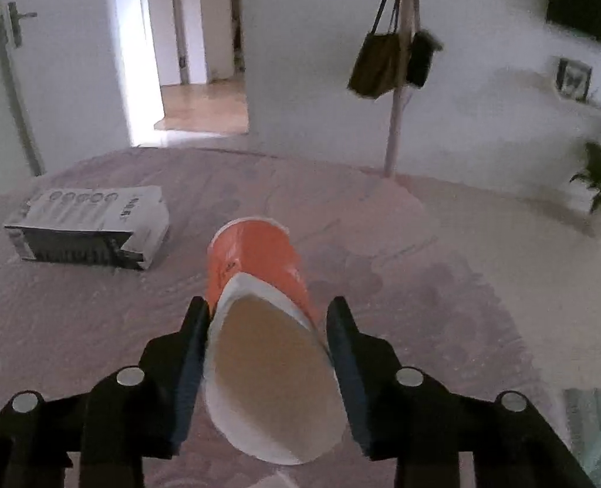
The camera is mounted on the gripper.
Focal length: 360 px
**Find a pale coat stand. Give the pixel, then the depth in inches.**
(402, 75), 45.9 inches

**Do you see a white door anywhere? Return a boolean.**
true

